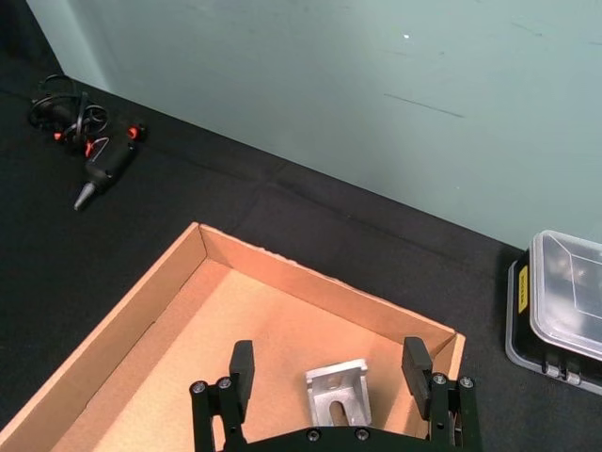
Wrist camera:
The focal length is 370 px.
From where the picture was taken, the spot at pixel x=100, y=202 is about 33.8cm away.
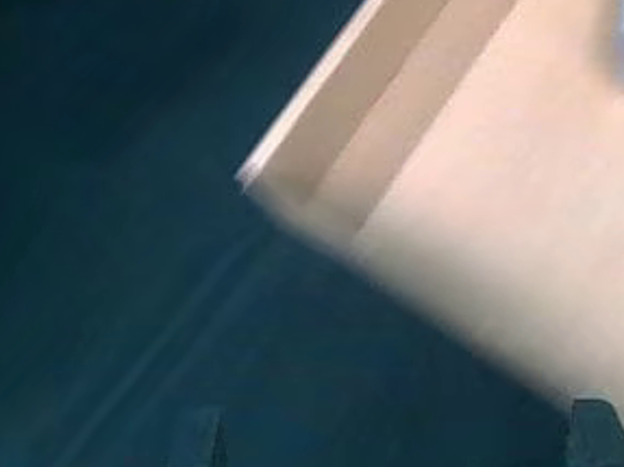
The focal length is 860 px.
From where the picture was taken, the spot at pixel x=570, y=318 is about 26.2cm away.
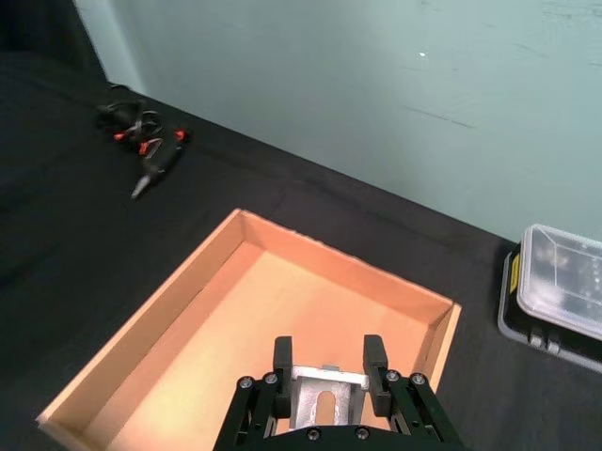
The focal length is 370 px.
From where the picture was taken, the spot at pixel x=438, y=101 is about 58.6cm away.
